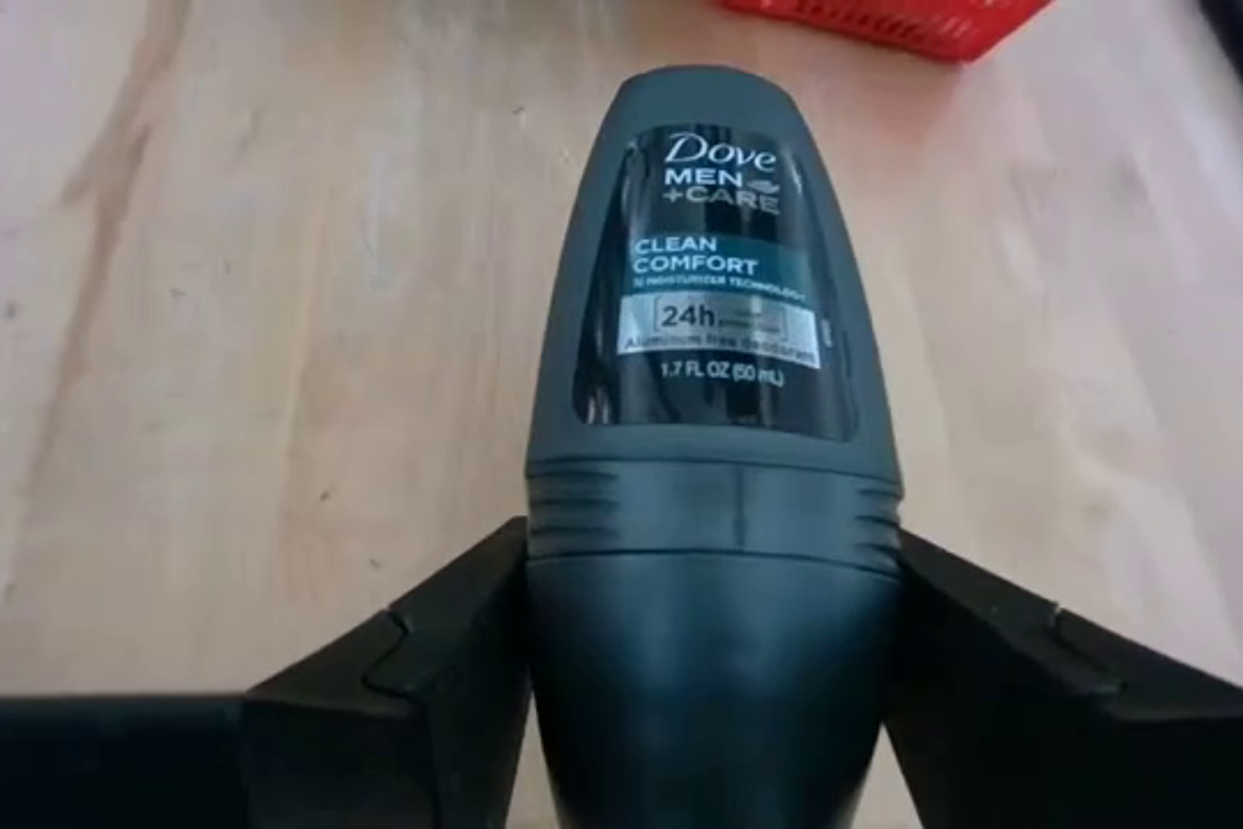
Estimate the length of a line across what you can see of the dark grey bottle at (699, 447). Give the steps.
Physical span ≈ 4.1 cm
Opposite edges: (530, 447), (891, 447)
Span in the image = 891 - 530 = 361 px
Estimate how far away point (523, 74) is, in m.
0.241
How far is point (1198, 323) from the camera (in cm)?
29.5
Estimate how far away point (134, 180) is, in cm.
18.6
